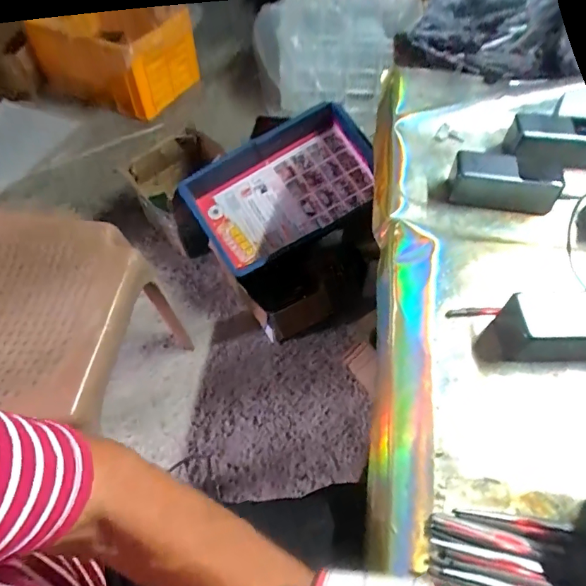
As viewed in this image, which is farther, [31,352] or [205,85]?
[205,85]

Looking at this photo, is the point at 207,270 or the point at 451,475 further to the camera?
the point at 207,270

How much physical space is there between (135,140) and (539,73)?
1.15m

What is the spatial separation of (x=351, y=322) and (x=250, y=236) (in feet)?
1.01

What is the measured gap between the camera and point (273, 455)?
91.1 centimetres

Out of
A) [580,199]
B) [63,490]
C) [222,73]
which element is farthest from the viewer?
[222,73]

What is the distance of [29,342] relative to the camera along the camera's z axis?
0.63 m

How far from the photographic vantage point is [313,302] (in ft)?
3.42

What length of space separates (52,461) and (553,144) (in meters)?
0.67

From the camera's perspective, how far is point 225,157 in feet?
3.28

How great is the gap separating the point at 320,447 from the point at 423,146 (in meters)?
0.61

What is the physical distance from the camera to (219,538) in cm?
24.7

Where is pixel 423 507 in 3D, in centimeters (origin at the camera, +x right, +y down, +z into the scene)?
(10.8, 17.7, 37.0)

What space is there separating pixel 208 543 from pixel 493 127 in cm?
66.1

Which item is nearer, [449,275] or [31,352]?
[449,275]

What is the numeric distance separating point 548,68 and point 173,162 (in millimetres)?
792

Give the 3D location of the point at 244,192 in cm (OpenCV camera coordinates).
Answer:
(-11.3, -23.5, 104.8)

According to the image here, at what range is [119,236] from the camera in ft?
2.28

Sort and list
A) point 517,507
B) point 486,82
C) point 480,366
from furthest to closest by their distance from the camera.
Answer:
point 486,82
point 480,366
point 517,507

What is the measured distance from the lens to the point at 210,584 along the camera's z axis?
22.9cm

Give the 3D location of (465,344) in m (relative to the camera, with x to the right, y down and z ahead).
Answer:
(0.174, 0.052, 0.451)

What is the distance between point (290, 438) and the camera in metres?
0.93

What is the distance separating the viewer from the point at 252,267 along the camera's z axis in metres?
0.98
